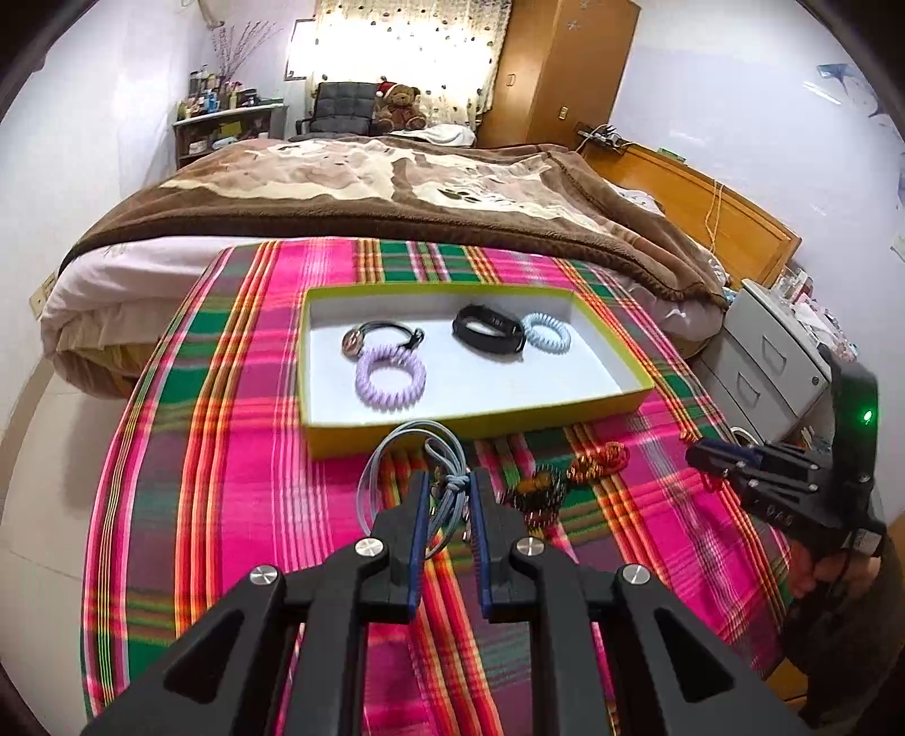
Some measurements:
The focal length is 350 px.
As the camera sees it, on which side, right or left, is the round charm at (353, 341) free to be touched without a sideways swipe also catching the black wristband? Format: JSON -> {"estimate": "left"}
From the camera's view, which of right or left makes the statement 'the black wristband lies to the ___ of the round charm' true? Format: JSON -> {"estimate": "right"}
